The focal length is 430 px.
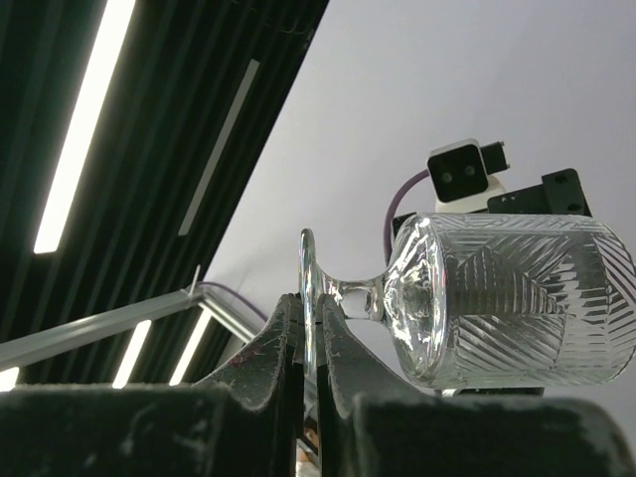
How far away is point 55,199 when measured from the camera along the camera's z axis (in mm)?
1782

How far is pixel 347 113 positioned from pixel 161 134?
61.33 inches

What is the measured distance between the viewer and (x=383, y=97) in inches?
30.32

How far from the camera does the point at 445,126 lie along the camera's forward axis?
72.9 cm

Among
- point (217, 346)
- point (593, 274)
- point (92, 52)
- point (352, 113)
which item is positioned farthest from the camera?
point (217, 346)

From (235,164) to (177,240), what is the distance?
22.61 inches

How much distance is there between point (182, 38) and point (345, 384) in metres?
2.154

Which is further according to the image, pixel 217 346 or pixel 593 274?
pixel 217 346

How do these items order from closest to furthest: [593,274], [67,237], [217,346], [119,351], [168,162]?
[593,274]
[67,237]
[168,162]
[119,351]
[217,346]

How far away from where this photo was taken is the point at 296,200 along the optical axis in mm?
866

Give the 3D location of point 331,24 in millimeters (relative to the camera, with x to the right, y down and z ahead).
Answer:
(25, -397, 795)

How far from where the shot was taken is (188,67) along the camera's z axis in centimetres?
202.6

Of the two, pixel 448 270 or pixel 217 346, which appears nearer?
pixel 448 270

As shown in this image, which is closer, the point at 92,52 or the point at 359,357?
the point at 359,357

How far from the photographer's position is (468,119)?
71.2cm

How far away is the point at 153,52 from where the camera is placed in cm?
185.2

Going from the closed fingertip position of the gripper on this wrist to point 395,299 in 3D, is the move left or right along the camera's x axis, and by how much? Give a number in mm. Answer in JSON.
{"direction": "right", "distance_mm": 30}

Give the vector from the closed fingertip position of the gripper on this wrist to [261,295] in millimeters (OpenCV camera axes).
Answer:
(-118, 101, 777)

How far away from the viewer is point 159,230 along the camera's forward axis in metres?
2.406

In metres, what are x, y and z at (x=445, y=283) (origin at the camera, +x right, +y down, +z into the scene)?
(0.043, 0.015, 0.143)

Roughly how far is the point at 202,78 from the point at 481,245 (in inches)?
87.05

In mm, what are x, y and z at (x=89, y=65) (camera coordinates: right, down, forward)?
(-864, -657, 1626)

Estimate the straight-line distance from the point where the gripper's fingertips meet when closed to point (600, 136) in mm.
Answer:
669

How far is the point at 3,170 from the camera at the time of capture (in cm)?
159.3

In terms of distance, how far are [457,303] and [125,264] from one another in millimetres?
2462

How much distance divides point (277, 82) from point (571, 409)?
270.0cm

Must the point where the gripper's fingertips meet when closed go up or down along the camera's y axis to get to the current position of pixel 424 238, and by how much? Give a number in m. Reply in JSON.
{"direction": "up", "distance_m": 0.022}
